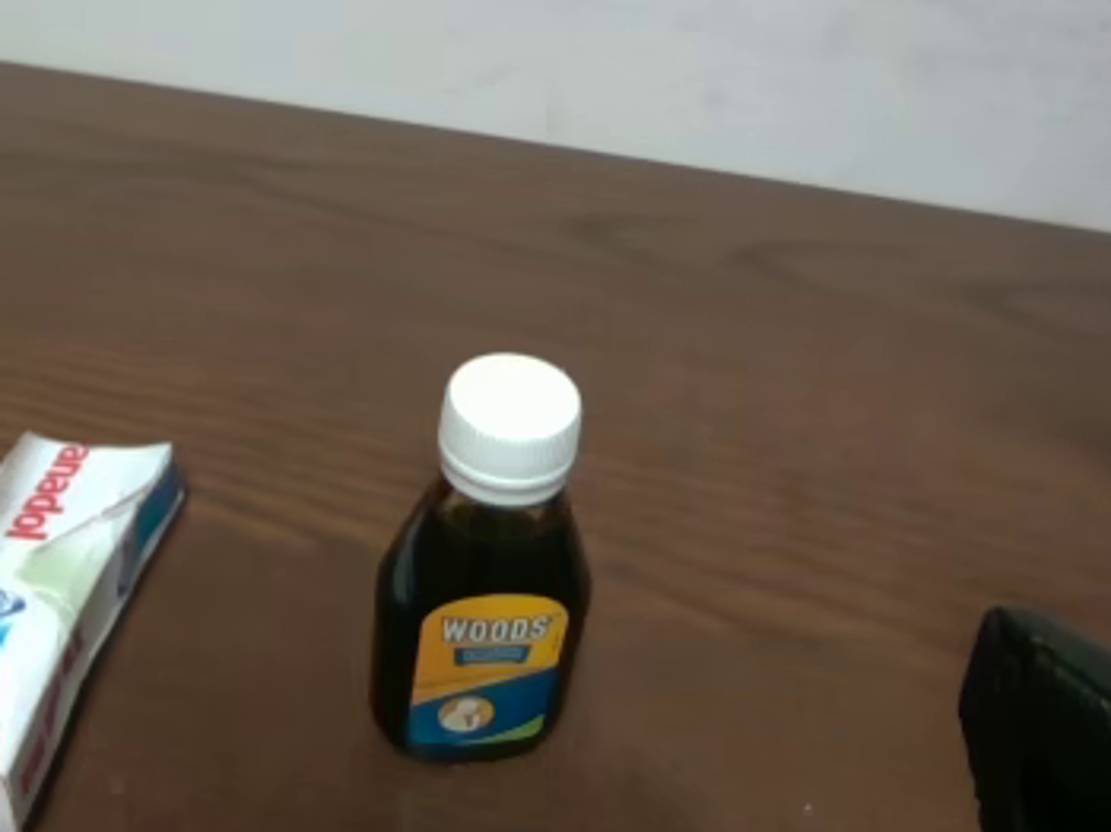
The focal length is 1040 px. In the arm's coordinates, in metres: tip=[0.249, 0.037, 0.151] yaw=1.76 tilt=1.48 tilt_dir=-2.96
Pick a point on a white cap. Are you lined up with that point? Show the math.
White cap: at (512, 395)
Spot straight below the gripper: below the image
Offset right in the image ≈ 0.018 m
Offset up in the image ≈ 0.115 m
Image right, in the arm's axes = (cos(yaw), sin(yaw)) = (cos(1.76), sin(1.76)) = (-0.188, 0.982)
Image up, in the arm's axes = (-sin(yaw), cos(yaw)) = (-0.982, -0.188)
Move = offset right × image right + offset up × image up = 0.018 × (-0.188, 0.982) + 0.115 × (-0.982, -0.188) = (-0.116, -0.004) m
Goal = tip + move = (0.249, 0.037) + (-0.116, -0.004) = (0.133, 0.033) m
Distance to move = √((-0.116)² + (-0.004)²) = 0.116 m
Lined up (within 0.02 m)? 0.116 ≥ 0.02, so no
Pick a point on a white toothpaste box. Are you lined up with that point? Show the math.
White toothpaste box: at (33, 573)
Spot straight below the gripper: below the image
Offset right in the image ≈ -0.097 m
Offset up in the image ≈ 0.128 m
Image right, in the arm's axes = (cos(yaw), sin(yaw)) = (cos(1.76), sin(1.76)) = (-0.188, 0.982)
Image up, in the arm's axes = (-sin(yaw), cos(yaw)) = (-0.982, -0.188)
Move = offset right × image right + offset up × image up = -0.097 × (-0.188, 0.982) + 0.128 × (-0.982, -0.188) = (-0.107, -0.119) m
Goal = tip + move = (0.249, 0.037) + (-0.107, -0.119) = (0.142, -0.082) m
Distance to move = √((-0.107)² + (-0.119)²) = 0.160 m
Lined up (within 0.02 m)? 0.160 ≥ 0.02, so no
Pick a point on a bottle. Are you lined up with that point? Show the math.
Bottle: at (484, 589)
Spot straight below the gripper: below the image
Offset right in the image ≈ 0.017 m
Offset up in the image ≈ 0.101 m
Image right, in the arm's axes = (cos(yaw), sin(yaw)) = (cos(1.76), sin(1.76)) = (-0.188, 0.982)
Image up, in the arm's axes = (-sin(yaw), cos(yaw)) = (-0.982, -0.188)
Move = offset right × image right + offset up × image up = 0.017 × (-0.188, 0.982) + 0.101 × (-0.982, -0.188) = (-0.102, -0.002) m
Goal = tip + move = (0.249, 0.037) + (-0.102, -0.002) = (0.147, 0.035) m
Distance to move = √((-0.102)² + (-0.002)²) = 0.102 m
Lined up (within 0.02 m)? 0.102 ≥ 0.02, so no
